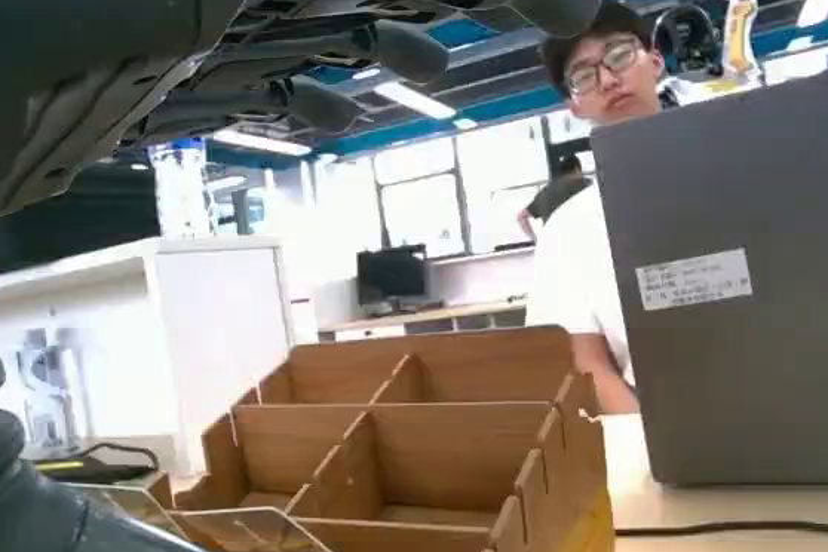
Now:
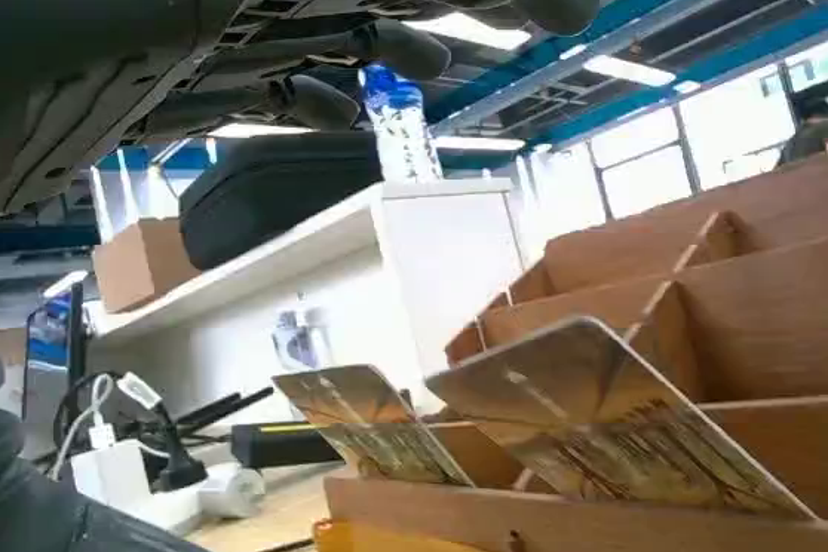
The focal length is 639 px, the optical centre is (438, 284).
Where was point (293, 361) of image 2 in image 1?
[37, 381]
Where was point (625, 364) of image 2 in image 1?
[291, 533]
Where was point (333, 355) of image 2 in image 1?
[84, 380]
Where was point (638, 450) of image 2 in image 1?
out of view
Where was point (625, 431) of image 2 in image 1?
out of view
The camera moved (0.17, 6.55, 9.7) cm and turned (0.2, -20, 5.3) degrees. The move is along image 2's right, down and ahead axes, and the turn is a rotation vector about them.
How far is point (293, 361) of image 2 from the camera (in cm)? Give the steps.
Same point in image 1: (37, 381)
Lens distortion: small
Corrected for the turn = (37, 381) rotated by (-0.2, 20, -5.3) degrees = (309, 393)
Disparity in y = 393 - 361 = 32 px
Pixels from centre = 393 - 284 = 109 px
Depth = (focal length · move down - pixels from centre · move ahead) / disparity = (639 · 6.55 - 109 · 9.7) / 32 = (4185.45 - 1057.3) / 32 = 3128.15 / 32 = 97.8 cm
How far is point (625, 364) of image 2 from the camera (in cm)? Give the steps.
Same point in image 1: (291, 533)
Lens distortion: small
Corrected for the turn = (291, 533) rotated by (-0.2, 20, -5.3) degrees = (540, 535)
Disparity in y = 535 - 364 = 171 px
Pixels from centre = 535 - 284 = 251 px
Depth = (focal length · move down - pixels from centre · move ahead) / disparity = (639 · 6.55 - 251 · 9.7) / 171 = (4185.45 - 2434.7) / 171 = 1750.75 / 171 = 10.2 cm
